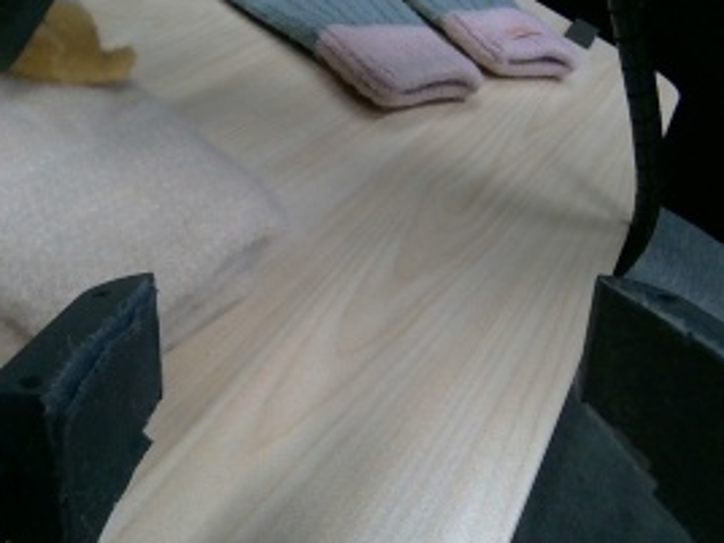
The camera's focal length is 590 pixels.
**In this picture, how far from the camera is the grey-and-pink gloves located at x=411, y=17?**
0.332 metres

**As seen in the photo, which lies farther from the camera: the cream glove located at x=4, y=179 or the point at x=547, y=387?**
the point at x=547, y=387

**I'm trying to figure out if the point at x=182, y=47 or the point at x=522, y=147 is closer to the camera. Which?**
the point at x=182, y=47

**Which one is deeper in the image, the point at x=390, y=336 or the point at x=252, y=533?**
the point at x=390, y=336

**depth from camera for the point at x=9, y=368**
0.066 metres

**So how far away from us is the point at x=449, y=285 in this picture?**
0.219 metres

